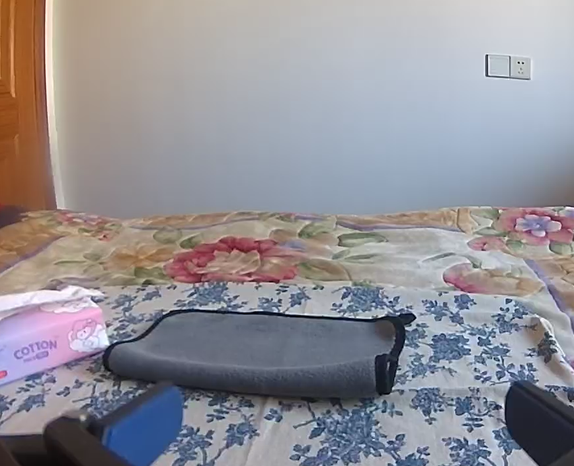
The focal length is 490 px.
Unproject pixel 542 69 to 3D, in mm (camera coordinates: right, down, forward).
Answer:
(933, -633, 1584)

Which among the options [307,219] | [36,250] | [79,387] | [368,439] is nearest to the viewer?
[368,439]

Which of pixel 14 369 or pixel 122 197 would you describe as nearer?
pixel 14 369

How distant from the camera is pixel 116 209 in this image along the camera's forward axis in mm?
2134

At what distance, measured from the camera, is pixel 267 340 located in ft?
1.784

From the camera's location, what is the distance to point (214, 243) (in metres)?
1.028

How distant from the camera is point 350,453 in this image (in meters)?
0.355

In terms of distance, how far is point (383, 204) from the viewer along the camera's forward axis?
1.862 meters

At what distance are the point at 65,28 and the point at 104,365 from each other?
2005 millimetres

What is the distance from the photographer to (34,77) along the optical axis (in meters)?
1.920

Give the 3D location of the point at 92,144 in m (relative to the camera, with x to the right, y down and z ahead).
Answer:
(-0.880, -0.406, 2.071)

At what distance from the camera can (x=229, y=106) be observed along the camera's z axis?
74.53 inches

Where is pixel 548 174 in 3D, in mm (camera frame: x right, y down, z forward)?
(990, -239, 1678)

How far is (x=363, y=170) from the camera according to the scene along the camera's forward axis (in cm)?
184.7

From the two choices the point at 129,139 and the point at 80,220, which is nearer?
the point at 80,220

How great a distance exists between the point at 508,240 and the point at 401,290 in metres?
0.395

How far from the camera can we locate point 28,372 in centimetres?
48.3

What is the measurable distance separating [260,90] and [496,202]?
1.010 meters

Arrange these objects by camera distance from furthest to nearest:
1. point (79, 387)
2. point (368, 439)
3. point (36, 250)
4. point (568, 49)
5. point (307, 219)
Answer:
point (568, 49) > point (307, 219) > point (36, 250) > point (79, 387) > point (368, 439)

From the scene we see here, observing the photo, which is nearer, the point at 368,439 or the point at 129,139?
the point at 368,439

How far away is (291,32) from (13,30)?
47.65 inches

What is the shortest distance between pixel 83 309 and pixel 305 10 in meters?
1.550

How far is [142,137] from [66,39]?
0.629 metres
